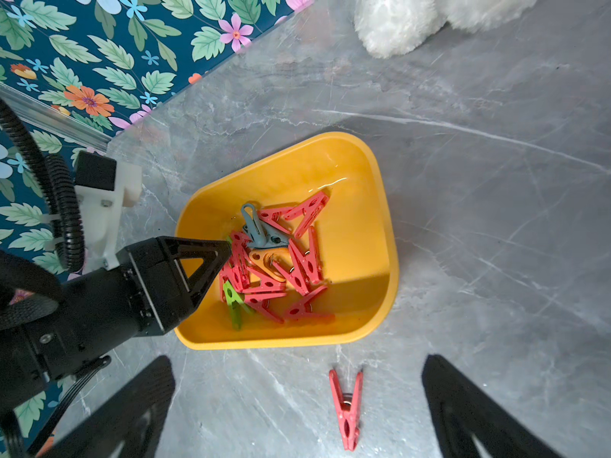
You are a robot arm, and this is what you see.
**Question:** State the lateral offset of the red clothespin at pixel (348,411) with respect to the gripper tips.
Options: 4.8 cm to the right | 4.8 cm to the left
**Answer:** 4.8 cm to the right

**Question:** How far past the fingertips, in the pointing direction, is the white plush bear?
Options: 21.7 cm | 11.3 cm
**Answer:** 21.7 cm

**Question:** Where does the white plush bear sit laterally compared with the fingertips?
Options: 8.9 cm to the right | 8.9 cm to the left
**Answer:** 8.9 cm to the right

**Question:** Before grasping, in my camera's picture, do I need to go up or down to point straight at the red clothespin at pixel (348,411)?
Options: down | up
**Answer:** down

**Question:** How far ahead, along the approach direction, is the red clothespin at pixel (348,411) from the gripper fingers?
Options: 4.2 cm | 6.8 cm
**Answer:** 6.8 cm

